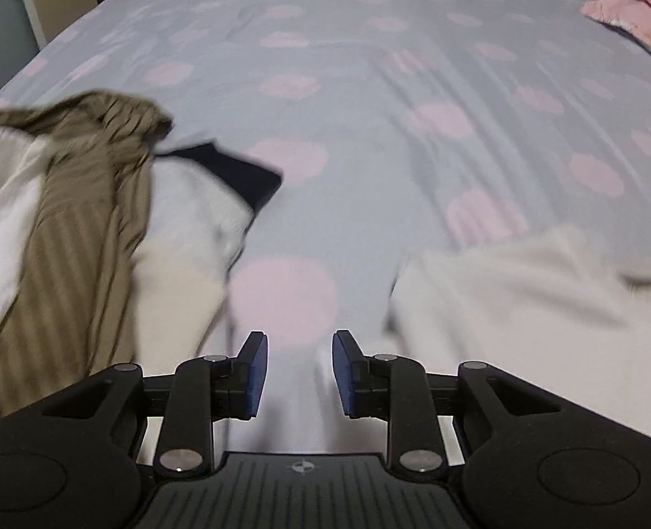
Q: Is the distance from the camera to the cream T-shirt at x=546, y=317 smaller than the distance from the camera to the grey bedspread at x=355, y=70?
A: yes
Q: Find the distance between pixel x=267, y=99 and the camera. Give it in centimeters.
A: 42.6 cm
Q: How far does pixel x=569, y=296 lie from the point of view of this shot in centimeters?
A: 25.5 cm
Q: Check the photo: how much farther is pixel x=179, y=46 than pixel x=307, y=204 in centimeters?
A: 22.3 cm
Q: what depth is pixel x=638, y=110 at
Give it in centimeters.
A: 47.4 cm
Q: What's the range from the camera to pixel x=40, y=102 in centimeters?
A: 45.8 cm
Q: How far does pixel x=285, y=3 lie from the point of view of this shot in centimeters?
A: 66.3 cm
